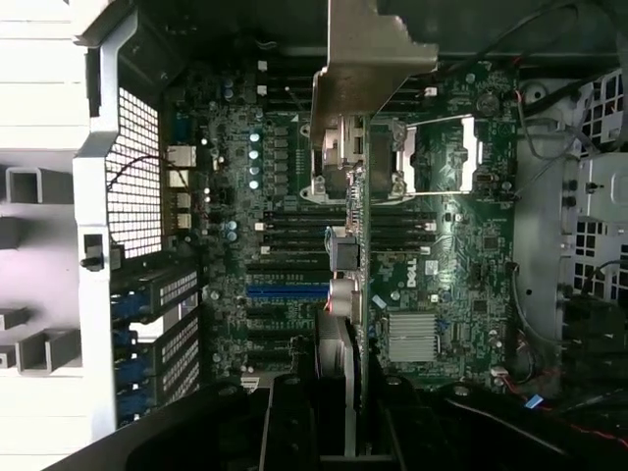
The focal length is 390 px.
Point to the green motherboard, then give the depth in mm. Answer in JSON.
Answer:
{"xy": [442, 265], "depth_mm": 351}

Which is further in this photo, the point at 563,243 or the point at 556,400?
the point at 563,243

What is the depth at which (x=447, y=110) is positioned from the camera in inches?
13.44

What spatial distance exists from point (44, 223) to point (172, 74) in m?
0.201

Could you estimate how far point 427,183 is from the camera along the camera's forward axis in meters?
0.345

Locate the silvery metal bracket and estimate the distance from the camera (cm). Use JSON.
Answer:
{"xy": [368, 57], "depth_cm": 8.3}

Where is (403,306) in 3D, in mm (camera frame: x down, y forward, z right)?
(61, 354, 83)

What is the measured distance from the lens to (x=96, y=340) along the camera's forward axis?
0.204 m

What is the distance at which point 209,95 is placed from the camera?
1.117ft

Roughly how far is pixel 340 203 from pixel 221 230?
11.0 centimetres

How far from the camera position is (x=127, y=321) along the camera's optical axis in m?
0.241

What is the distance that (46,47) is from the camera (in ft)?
1.169

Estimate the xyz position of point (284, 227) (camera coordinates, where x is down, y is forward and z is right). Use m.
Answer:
(-0.012, 0.345, -0.026)

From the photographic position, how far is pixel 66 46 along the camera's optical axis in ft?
1.168

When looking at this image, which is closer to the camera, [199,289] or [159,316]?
[159,316]

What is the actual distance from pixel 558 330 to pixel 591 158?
178mm

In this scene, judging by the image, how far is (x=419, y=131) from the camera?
0.339m

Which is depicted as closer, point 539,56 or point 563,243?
point 539,56

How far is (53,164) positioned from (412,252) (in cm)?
34.5
